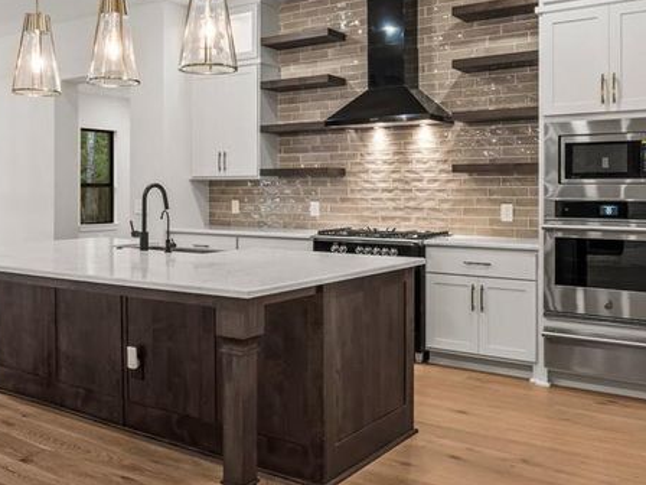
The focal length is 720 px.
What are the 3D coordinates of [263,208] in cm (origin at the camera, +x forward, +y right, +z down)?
(639, -54, -30)

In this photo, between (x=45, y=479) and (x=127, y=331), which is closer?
(x=45, y=479)

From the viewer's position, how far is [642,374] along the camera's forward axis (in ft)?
14.4

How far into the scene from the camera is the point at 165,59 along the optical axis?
6098 millimetres

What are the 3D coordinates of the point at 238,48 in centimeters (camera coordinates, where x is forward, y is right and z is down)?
(600, -72, -165)

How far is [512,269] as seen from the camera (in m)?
4.74

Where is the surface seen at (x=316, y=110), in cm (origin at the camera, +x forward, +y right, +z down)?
(605, -6, -111)

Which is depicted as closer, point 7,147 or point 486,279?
point 486,279

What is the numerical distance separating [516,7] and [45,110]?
15.0ft

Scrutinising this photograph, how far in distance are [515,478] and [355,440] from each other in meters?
0.66

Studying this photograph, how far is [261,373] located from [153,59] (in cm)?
397

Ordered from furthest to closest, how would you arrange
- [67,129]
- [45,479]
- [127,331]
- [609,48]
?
[67,129], [609,48], [127,331], [45,479]

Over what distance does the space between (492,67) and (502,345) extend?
6.20 feet

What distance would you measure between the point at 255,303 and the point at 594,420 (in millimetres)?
2353

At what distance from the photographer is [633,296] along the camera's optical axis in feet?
14.4

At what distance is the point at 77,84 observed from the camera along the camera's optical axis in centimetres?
698

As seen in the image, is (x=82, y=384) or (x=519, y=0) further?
(x=519, y=0)

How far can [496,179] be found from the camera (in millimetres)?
5358

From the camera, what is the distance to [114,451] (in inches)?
129

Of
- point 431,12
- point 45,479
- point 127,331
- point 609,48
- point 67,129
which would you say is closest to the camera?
point 45,479

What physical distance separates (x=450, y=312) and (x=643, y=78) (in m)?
1.83

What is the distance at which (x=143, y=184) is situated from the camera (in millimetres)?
6211

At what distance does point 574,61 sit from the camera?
4.46m
